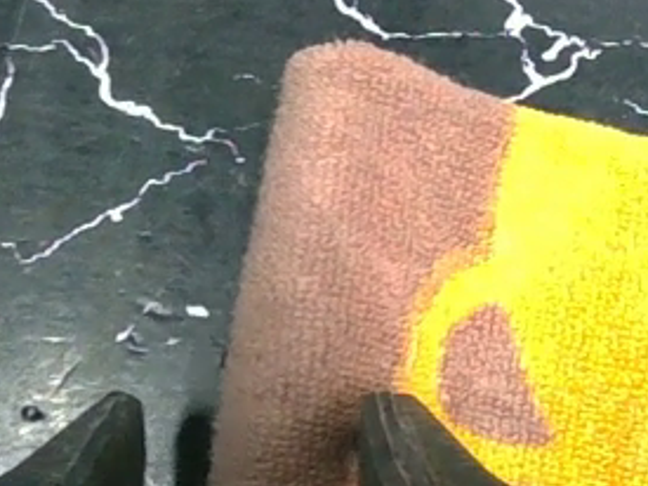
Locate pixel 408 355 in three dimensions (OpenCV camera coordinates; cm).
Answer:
(1.3, 1.7, 15.7)

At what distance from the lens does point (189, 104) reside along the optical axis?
0.186 meters

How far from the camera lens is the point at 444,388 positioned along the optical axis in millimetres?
160

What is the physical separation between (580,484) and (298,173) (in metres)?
0.066

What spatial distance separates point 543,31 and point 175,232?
0.076 meters

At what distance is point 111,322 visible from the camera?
0.178 m

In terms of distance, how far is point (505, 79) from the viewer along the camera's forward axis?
18.8 cm

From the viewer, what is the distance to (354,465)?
0.151m

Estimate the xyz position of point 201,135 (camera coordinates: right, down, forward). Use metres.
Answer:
(-0.022, -0.019, 0.185)

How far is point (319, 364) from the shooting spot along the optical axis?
150 mm

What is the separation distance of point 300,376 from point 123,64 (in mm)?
73

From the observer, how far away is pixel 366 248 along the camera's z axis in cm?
15.4

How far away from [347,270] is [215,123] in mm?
47

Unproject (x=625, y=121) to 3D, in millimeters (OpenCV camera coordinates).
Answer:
(54, -22, 186)

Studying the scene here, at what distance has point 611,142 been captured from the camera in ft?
0.554

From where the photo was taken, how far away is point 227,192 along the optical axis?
18.3 cm

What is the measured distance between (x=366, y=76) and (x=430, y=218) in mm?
24
